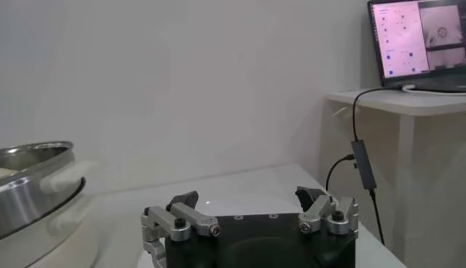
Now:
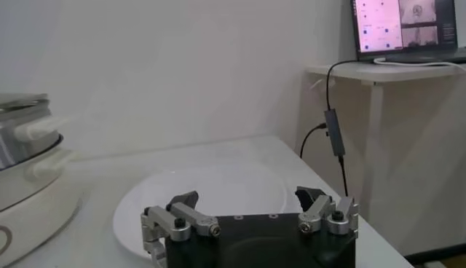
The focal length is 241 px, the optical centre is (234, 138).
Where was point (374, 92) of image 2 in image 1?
[403, 120]
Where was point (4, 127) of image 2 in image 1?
[30, 180]
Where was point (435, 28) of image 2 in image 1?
[462, 49]
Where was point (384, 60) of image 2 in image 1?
[413, 87]
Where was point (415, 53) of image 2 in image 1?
[443, 77]
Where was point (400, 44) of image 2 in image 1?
[426, 67]
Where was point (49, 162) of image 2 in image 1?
[73, 212]
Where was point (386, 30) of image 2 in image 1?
[410, 54]
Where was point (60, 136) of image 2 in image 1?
[82, 180]
